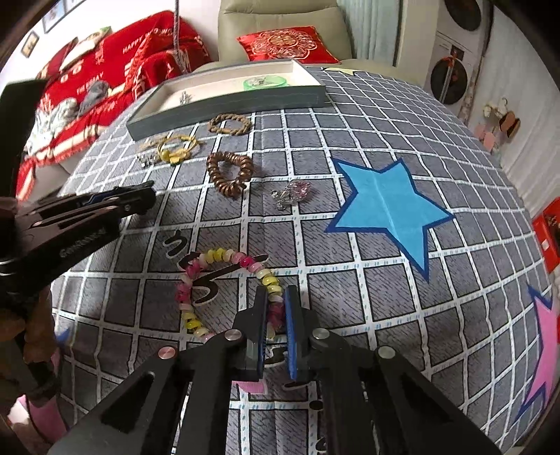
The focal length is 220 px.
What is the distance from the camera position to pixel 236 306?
0.128 meters

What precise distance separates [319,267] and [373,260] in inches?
1.58

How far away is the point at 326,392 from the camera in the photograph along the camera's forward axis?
0.161 feet

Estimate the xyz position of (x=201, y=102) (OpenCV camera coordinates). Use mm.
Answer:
(-94, -178, 228)

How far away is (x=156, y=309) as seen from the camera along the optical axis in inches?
5.01

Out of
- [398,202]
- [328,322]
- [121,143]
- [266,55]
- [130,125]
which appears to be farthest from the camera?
[266,55]

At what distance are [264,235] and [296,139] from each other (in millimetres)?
125

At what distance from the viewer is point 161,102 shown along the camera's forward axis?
32.2 centimetres

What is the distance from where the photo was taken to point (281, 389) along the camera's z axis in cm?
9.9

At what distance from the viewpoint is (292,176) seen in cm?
18.3

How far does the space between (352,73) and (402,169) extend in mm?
391

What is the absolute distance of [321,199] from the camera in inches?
6.66

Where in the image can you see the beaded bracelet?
(224,277)

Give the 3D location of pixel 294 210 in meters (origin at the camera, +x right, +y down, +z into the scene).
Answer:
(0.016, -0.022, 0.165)

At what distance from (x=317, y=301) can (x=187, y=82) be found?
48.2 centimetres

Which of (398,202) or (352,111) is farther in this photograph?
(352,111)

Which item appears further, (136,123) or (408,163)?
(136,123)

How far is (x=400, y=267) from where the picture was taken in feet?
0.441
